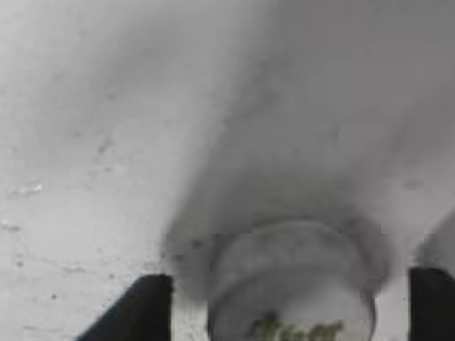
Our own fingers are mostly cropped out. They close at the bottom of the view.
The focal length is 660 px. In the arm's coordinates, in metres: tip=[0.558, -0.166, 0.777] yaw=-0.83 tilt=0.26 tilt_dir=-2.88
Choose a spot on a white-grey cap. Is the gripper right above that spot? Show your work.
White-grey cap: pixel (291, 317)
Spot straight below the gripper: (292, 325)
Error right in the image: about 0.001 m
Error up in the image: about 0.016 m
Image right, in the arm's axes = (cos(yaw), sin(yaw)) = (cos(-0.83), sin(-0.83)) = (0.675, -0.738)
Image up, in the arm's axes = (-sin(yaw), cos(yaw)) = (0.738, 0.675)
Move = error right * image right + error up * image up = 0.001 * (0.675, -0.738) + 0.016 * (0.738, 0.675) = (0.012, 0.010) m
New position = tip + move = (0.558, -0.166) + (0.012, 0.010) = (0.570, -0.156) m
Length of the move = sqrt(0.012^2 + 0.010^2) = 0.016 m
Lined up (within 0.02 m)? 0.016 < 0.02, so yes
